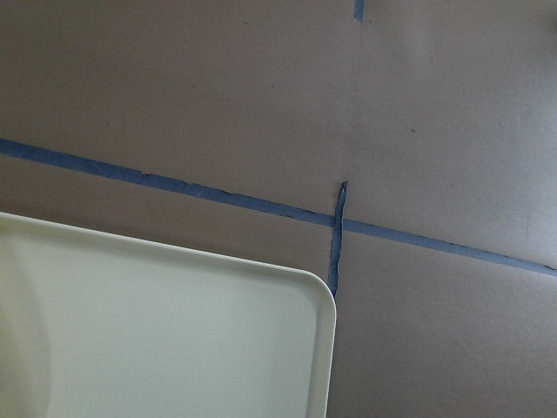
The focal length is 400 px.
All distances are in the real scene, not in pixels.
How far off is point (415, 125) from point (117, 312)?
0.325m

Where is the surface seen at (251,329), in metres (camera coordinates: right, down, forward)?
(-0.020, 0.089, 0.305)

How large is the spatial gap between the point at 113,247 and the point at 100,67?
0.129m

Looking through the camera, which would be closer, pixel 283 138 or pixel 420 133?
pixel 283 138

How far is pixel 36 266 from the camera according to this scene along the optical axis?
252 millimetres

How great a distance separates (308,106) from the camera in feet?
1.180

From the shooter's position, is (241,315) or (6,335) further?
(241,315)

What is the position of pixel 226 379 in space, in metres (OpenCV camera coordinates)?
(-0.038, 0.121, 0.292)

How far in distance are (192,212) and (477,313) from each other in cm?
30.7

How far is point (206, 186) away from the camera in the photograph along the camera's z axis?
30.9 centimetres

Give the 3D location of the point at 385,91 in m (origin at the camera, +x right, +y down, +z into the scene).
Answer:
(0.105, -0.119, 0.402)

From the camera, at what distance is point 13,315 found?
0.243 meters

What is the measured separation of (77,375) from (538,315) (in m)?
0.463

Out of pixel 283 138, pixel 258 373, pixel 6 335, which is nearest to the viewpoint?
pixel 6 335

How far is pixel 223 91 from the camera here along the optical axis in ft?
1.071

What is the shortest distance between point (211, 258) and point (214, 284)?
2.1 centimetres

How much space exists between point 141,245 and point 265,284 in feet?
0.323

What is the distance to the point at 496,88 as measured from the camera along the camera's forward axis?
1.572 ft

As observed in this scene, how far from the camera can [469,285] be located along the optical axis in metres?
0.414

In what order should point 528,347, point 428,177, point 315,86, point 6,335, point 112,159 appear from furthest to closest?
point 528,347 → point 428,177 → point 315,86 → point 112,159 → point 6,335

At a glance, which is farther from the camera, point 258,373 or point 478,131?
point 478,131

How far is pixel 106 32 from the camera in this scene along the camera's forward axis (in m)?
0.294

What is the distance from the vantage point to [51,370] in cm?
24.7
